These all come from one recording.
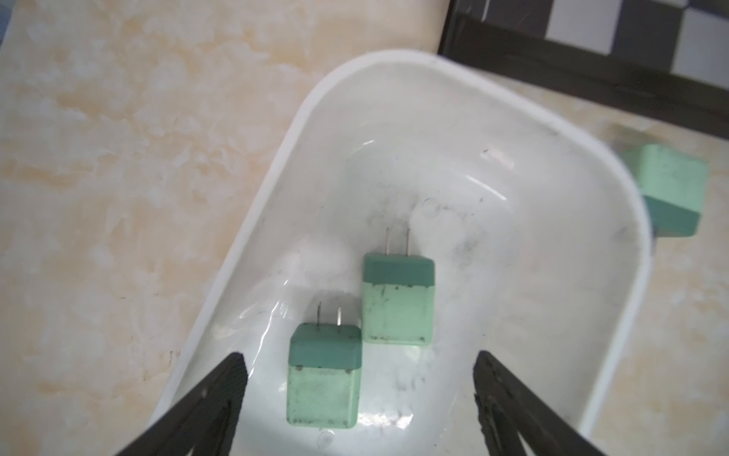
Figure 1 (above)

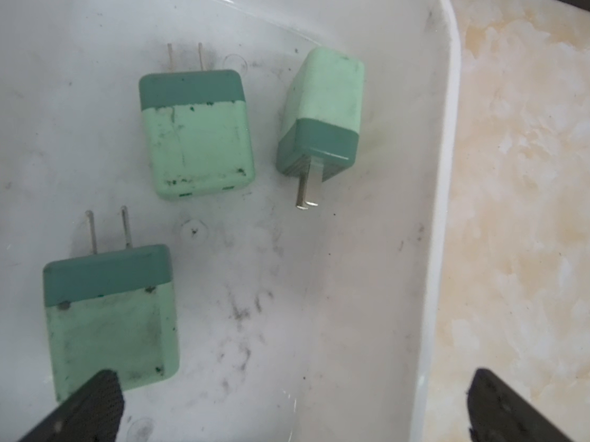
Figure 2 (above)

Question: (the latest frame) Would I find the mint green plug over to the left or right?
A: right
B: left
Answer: B

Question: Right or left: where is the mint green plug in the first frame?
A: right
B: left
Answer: A

